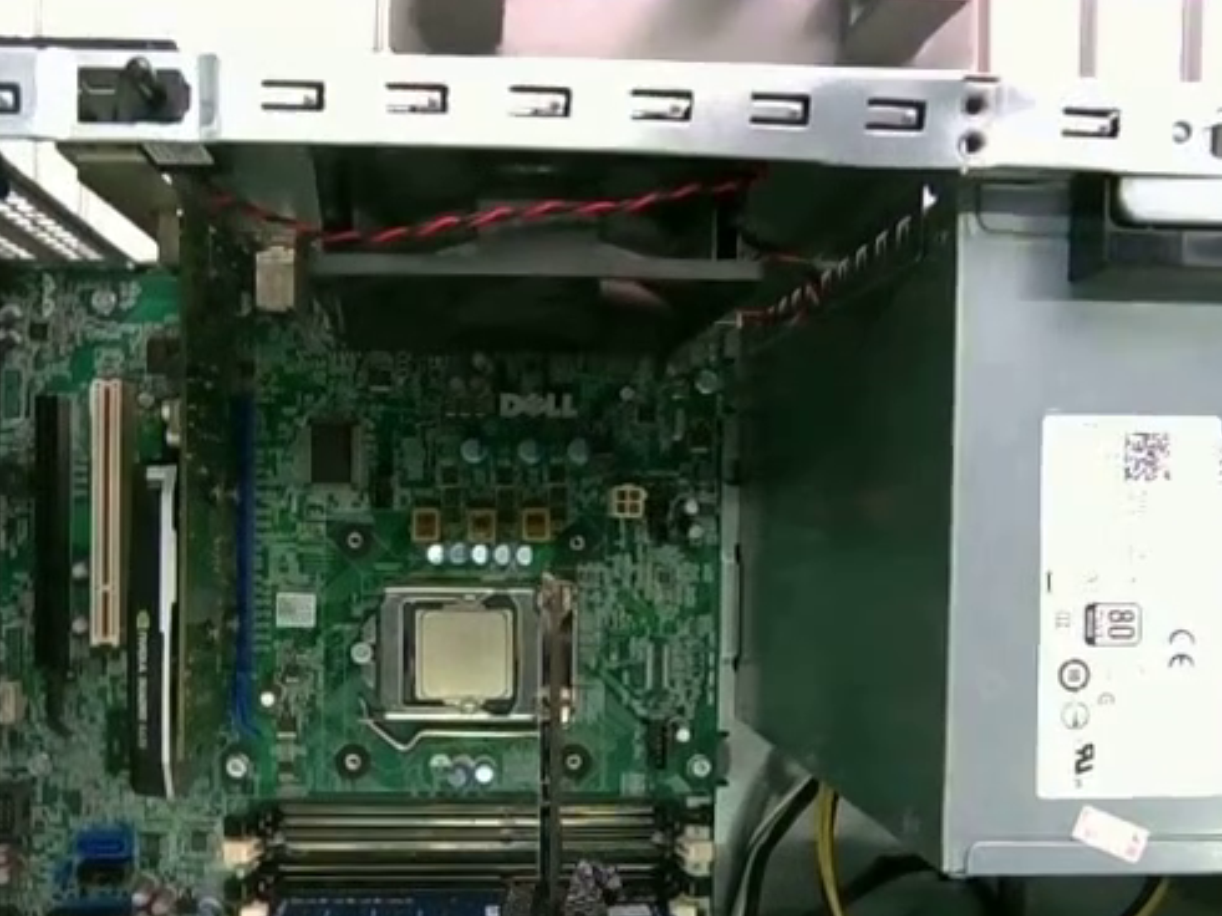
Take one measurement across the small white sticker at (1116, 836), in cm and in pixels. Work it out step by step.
Actual size ≈ 1.5 cm
Opposite edges: (1076, 819), (1142, 848)
Size in pixels = sqrt((1142 - 1076)^2 + (848 - 819)^2) = 72 px
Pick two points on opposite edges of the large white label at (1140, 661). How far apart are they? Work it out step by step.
Actual size ≈ 7.7 cm
Opposite edges: (1139, 796), (1144, 418)
Size in pixels = sqrt((1144 - 1139)^2 + (796 - 418)^2) = 378 px
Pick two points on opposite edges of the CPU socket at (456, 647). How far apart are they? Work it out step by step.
Actual size ≈ 4.9 cm
Opposite edges: (456, 588), (456, 735)
Size in pixels = 735 - 588 = 147 px
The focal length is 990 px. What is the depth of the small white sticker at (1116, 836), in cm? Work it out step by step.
Depth = focal length * actual size / size in pixels = 990 * 1.5 / 72 = 20.6 cm
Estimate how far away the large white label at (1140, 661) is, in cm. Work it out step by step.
Depth = focal length * actual size / size in pixels = 990 * 7.7 / 378 = 20.2 cm
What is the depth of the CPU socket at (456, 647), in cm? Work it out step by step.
Depth = focal length * actual size / size in pixels = 990 * 4.9 / 147 = 33.0 cm
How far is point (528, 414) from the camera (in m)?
0.34
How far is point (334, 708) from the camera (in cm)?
33.5
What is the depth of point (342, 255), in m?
0.19
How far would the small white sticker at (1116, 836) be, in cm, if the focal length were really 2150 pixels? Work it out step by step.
Depth = focal length * actual size / size in pixels = 2150 * 1.5 / 72 = 44.8 cm
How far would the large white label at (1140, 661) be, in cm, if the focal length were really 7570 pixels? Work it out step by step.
Depth = focal length * actual size / size in pixels = 7570 * 7.7 / 378 = 154.2 cm
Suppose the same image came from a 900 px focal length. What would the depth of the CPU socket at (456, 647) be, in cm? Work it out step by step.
Depth = focal length * actual size / size in pixels = 900 * 4.9 / 147 = 30.0 cm
